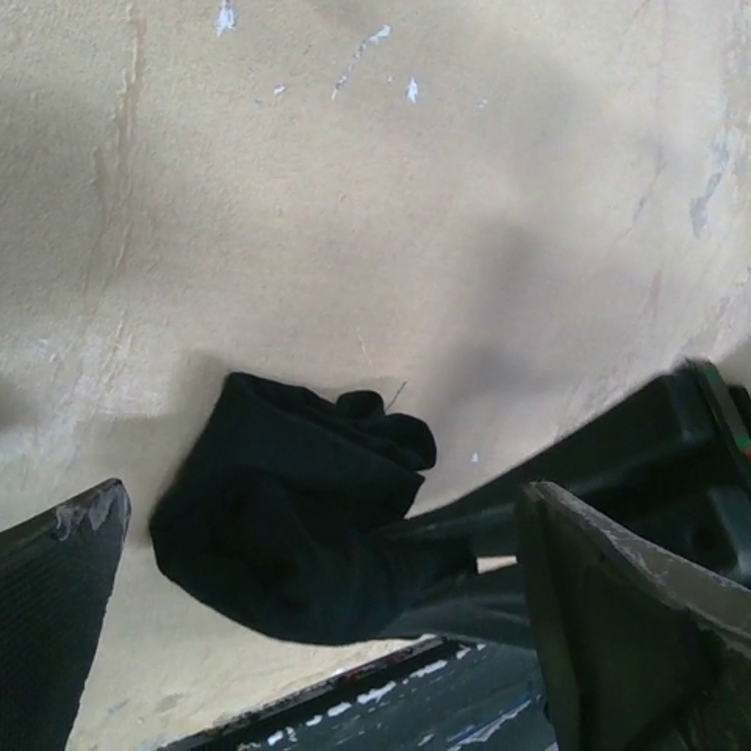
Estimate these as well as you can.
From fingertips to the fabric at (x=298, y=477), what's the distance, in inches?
About 2.3 in.
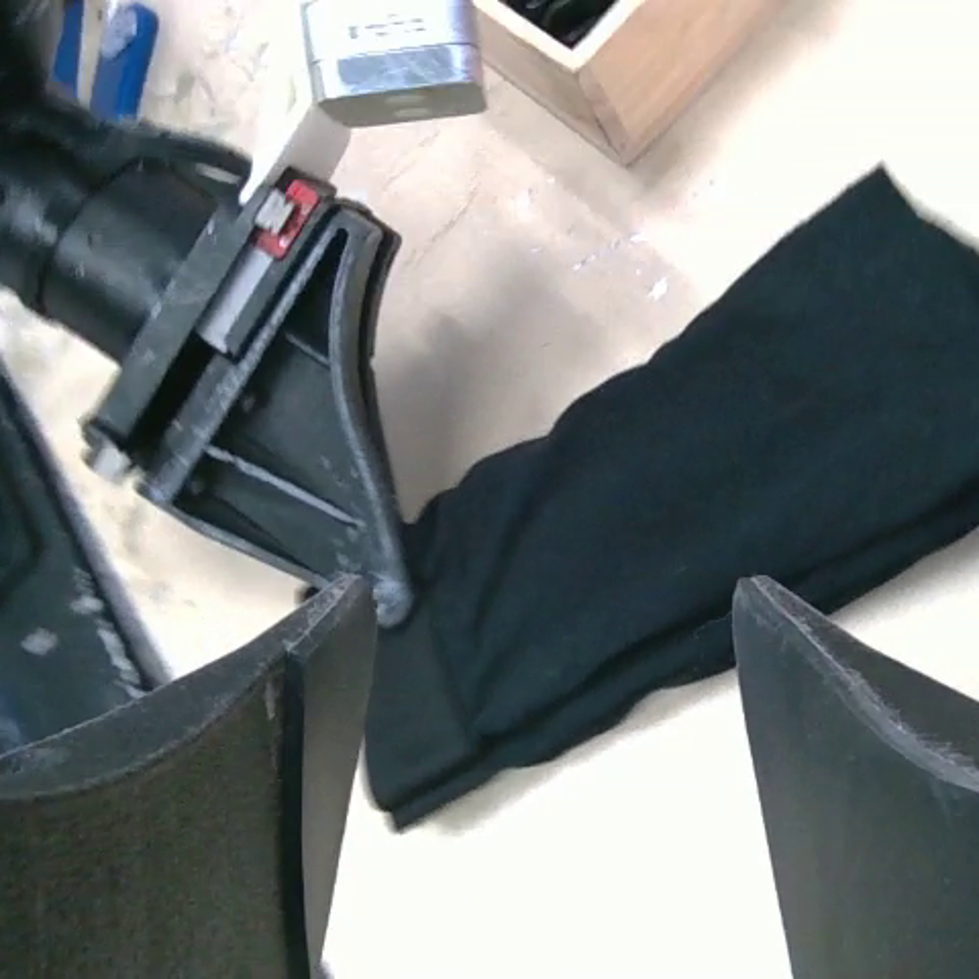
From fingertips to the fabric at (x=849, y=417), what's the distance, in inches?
About 4.9 in.
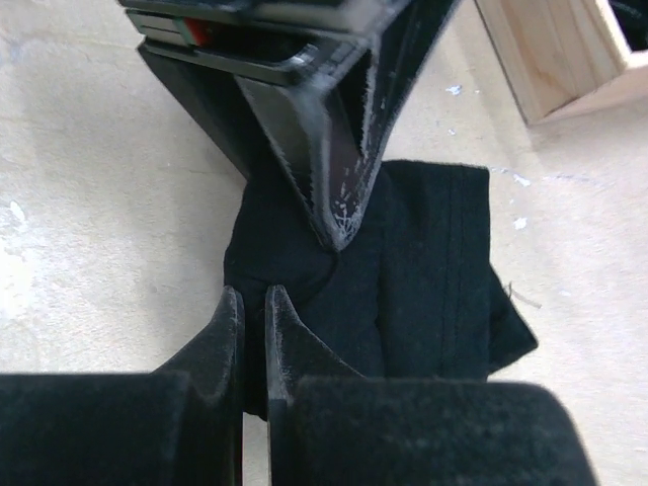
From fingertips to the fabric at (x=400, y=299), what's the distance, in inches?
About 2.3 in.
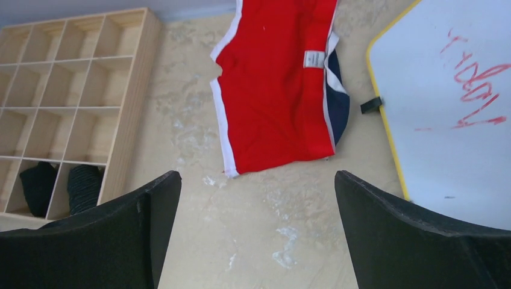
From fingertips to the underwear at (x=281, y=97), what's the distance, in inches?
About 11.7 in.
